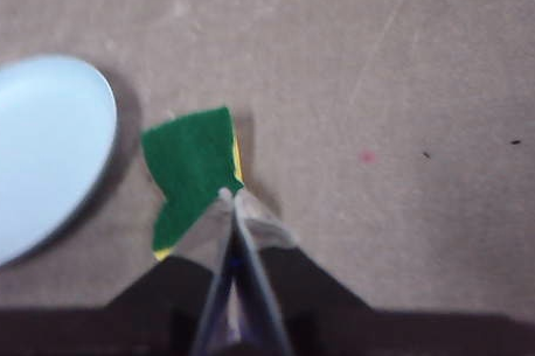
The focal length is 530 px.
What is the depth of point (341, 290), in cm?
8.7
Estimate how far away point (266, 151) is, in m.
0.378
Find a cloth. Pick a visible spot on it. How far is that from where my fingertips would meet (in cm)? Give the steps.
Where the fingertips would meet: at (234, 207), depth ≈ 13.4 cm
Cloth: at (192, 170), depth ≈ 34.5 cm
Ahead = object depth - fingertip depth = 34.5 - 13.4 = 21.1 cm
Right of the fingertips ≈ -2.8 cm
Down from the fingertips ≈ 1.7 cm
Total distance = sqrt(ahead^2 + right^2 + down^2) = sqrt(21.1^2 + (-2.8)^2 + 1.7^2) = 21.4 cm
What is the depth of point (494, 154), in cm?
32.7
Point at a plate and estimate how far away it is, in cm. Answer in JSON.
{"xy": [1, 161], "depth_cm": 44.3}
